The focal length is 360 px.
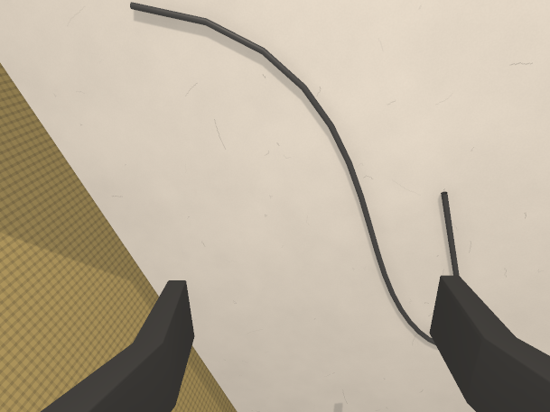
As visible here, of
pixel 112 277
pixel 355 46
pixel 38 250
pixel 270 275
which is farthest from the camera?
pixel 112 277

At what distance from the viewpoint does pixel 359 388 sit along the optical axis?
30.6cm

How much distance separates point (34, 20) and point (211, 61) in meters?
0.107

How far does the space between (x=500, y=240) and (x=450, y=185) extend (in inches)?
1.86

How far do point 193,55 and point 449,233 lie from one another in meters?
0.177

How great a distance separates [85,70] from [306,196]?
0.152 metres

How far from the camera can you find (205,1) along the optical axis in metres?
0.183

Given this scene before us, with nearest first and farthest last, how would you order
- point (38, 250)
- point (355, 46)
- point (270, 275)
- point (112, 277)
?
point (355, 46)
point (270, 275)
point (38, 250)
point (112, 277)

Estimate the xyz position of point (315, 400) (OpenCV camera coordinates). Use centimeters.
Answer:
(3.7, 17.5, 32.8)

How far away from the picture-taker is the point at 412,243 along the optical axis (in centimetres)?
22.7

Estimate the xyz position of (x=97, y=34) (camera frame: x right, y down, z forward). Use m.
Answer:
(-0.099, -0.096, 0.202)

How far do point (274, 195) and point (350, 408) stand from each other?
0.718 ft

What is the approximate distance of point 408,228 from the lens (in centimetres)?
22.2

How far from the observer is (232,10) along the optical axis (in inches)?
7.17

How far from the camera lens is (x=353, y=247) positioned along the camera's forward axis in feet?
0.779

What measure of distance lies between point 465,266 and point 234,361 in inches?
8.20

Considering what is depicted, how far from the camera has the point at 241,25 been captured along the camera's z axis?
185mm

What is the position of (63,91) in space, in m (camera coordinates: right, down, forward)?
(-0.131, -0.071, 0.225)

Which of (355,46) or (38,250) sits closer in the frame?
(355,46)

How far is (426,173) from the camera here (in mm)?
203

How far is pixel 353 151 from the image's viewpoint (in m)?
0.205

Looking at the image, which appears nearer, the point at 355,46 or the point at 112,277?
the point at 355,46
